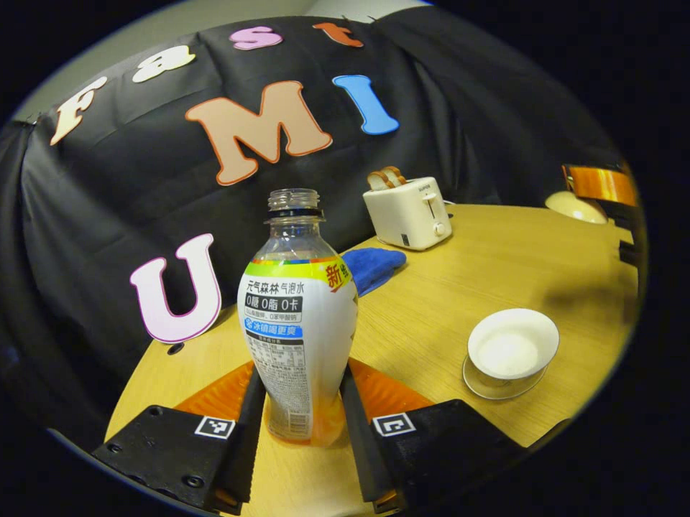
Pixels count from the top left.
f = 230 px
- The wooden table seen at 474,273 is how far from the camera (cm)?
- From where the picture was taken, the wooden table seen at 474,273 is about 32.1 centimetres away.
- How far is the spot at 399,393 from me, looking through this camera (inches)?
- In this image, the depth of the spot at 399,393 is roughly 3.5 inches.
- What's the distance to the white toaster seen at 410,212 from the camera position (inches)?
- The distance between the lens and the white toaster seen at 410,212 is 16.7 inches.
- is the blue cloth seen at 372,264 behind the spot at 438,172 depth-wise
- No
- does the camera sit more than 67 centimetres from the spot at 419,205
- No
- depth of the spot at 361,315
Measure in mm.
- From the lens, the spot at 361,315 is about 328 millimetres away.
